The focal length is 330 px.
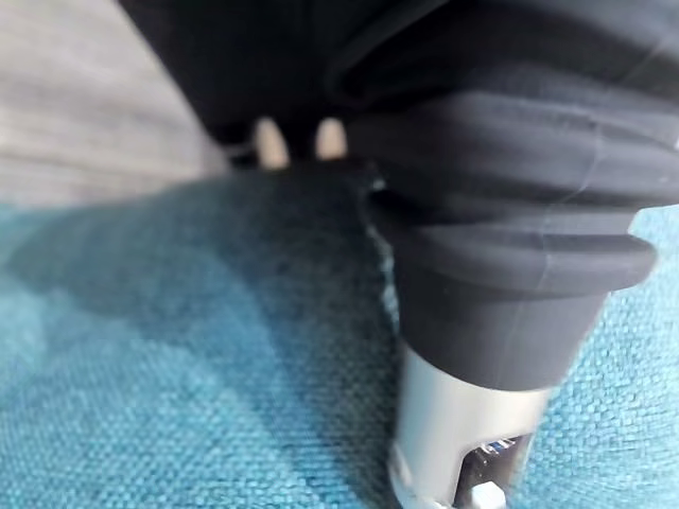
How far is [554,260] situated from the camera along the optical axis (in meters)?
0.061

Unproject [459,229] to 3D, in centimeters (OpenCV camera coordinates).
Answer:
(2.2, -0.8, 6.4)

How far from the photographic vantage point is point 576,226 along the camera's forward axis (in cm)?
6.3

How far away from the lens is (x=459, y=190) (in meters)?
0.061

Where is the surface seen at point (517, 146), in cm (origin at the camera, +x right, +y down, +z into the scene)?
(2.9, -2.1, 5.6)

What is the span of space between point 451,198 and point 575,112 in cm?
2.4

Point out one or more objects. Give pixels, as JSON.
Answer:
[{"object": "teal cloth", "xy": [160, 403]}]

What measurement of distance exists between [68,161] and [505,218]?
1.310ft

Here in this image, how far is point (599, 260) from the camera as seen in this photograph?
0.201 ft

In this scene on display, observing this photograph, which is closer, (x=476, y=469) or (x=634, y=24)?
(x=634, y=24)

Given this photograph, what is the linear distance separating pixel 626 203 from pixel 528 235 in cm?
1.8

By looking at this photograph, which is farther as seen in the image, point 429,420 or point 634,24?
point 429,420

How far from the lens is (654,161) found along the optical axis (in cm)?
5.8

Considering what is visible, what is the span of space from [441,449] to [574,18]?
0.262 feet

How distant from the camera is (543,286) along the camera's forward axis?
2.44 inches

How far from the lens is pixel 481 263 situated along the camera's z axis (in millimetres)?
62

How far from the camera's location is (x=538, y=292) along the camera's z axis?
6.3 cm
